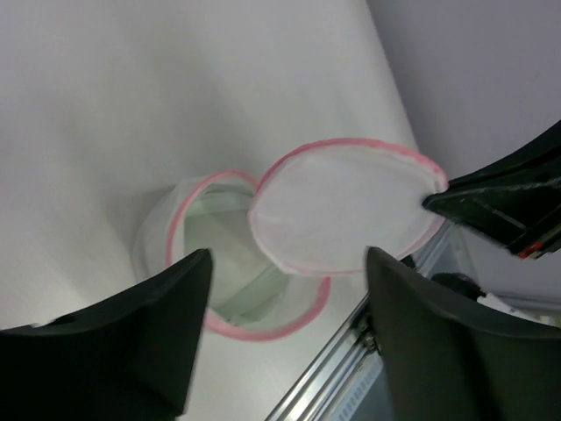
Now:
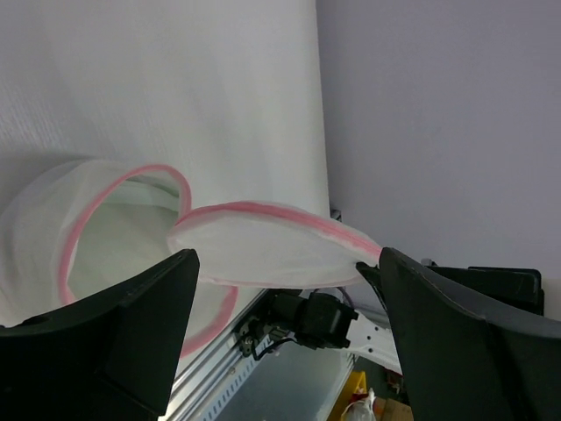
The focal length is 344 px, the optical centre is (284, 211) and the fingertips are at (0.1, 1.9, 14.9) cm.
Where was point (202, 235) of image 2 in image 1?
[269, 206]
